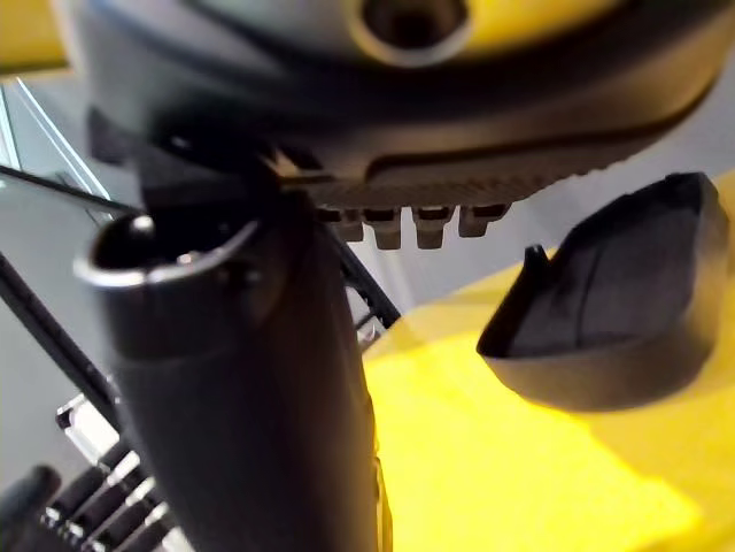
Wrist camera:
Looking at this photo, is the housing @ <609, 323> or the spot at pixel <601, 492> farther from where the picture was taken?
the housing @ <609, 323>
Where along the depth axis is the spot at pixel <320, 423>, counting from the camera?
approximately 6.0 cm
What's the depth to the spot at pixel <319, 248>?
approximately 6.4 cm
